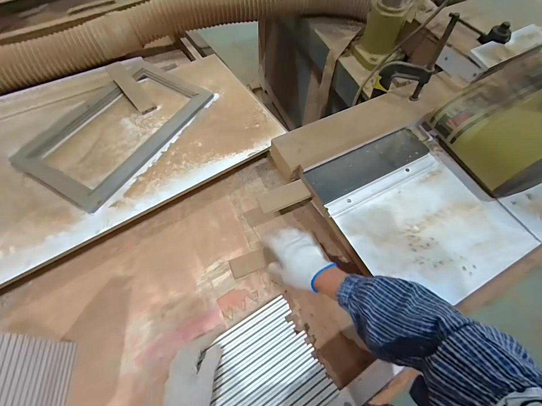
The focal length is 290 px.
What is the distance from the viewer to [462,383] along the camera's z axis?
0.862 ft

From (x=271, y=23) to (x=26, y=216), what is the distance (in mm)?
1365

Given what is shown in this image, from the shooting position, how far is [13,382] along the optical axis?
41.6 cm

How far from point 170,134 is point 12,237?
1.265 ft

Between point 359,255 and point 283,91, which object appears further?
point 283,91

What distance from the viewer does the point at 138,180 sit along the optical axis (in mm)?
673

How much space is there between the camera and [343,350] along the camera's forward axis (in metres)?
0.556

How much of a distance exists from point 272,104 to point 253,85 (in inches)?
15.07

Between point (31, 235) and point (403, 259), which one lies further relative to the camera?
point (31, 235)

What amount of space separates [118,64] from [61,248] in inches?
21.65

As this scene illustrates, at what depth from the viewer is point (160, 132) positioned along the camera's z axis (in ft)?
2.438

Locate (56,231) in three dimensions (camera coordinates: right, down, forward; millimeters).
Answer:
(-436, 57, 606)

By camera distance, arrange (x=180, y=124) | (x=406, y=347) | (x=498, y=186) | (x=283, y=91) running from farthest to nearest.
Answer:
(x=283, y=91)
(x=180, y=124)
(x=498, y=186)
(x=406, y=347)

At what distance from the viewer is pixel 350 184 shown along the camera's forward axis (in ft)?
1.965

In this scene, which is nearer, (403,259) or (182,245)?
(403,259)

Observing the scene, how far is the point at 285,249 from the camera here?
534 mm

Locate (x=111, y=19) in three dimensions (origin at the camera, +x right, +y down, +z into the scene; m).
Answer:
(-0.454, -0.525, 0.835)

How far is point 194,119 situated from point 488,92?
68.4cm

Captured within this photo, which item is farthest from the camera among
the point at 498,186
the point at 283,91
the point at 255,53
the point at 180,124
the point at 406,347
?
the point at 255,53

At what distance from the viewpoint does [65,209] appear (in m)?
0.633

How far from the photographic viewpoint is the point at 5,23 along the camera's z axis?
1.214 m

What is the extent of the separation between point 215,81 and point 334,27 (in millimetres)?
470

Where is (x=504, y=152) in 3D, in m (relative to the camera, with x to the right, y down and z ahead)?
(0.460, -0.099, 0.549)
